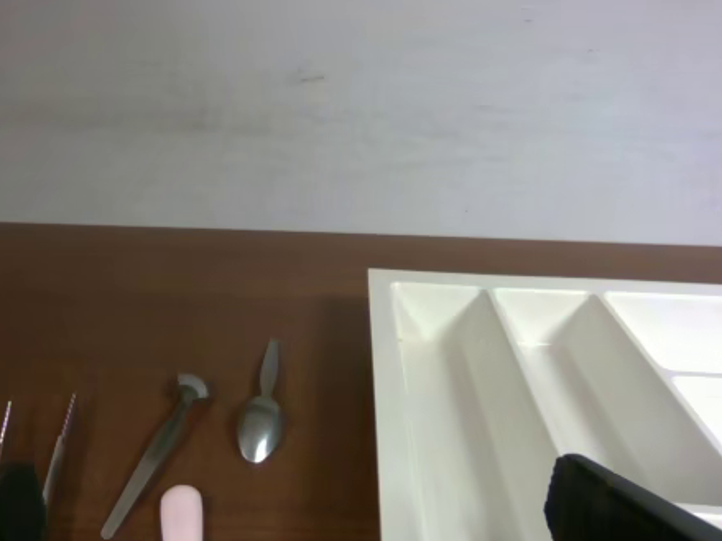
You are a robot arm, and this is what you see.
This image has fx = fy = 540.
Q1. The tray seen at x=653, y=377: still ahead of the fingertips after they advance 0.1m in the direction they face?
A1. Yes

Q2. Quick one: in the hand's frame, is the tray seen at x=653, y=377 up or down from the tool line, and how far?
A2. 0.115m down

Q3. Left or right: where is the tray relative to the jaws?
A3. Right

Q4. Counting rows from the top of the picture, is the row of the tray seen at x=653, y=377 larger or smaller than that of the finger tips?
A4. Smaller

